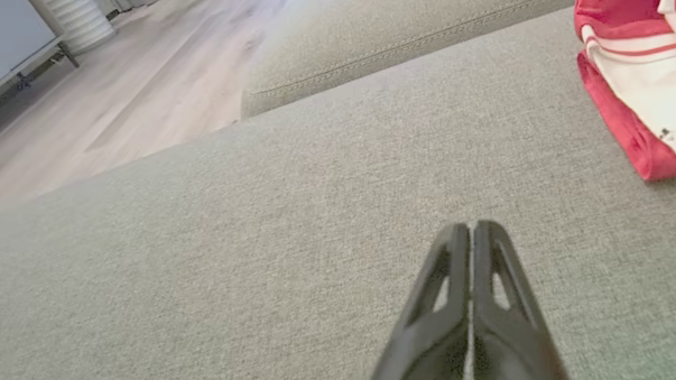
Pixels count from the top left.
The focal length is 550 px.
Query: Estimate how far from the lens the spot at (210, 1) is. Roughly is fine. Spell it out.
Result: three hundred nine centimetres
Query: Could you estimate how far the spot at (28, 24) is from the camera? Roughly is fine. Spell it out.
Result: two hundred eighty-two centimetres
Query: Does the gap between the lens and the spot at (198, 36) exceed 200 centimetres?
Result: yes
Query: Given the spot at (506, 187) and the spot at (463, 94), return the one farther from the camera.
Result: the spot at (463, 94)
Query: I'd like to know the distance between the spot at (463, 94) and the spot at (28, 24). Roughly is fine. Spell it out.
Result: two hundred ninety-eight centimetres
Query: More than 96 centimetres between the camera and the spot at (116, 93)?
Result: yes
